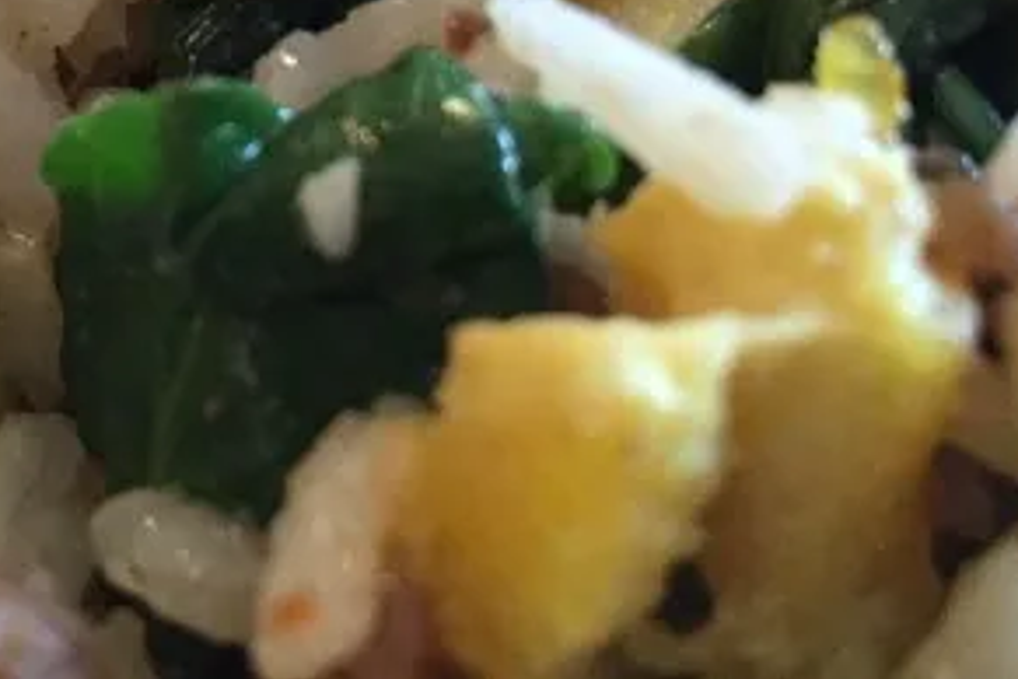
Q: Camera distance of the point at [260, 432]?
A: about 10.8 cm
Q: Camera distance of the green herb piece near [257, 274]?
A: about 10.9 cm
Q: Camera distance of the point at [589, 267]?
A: about 10.8 cm
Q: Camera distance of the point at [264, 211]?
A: about 10.9 cm
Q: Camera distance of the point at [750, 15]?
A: about 12.0 cm
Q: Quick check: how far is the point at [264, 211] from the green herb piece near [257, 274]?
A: about 0.2 cm
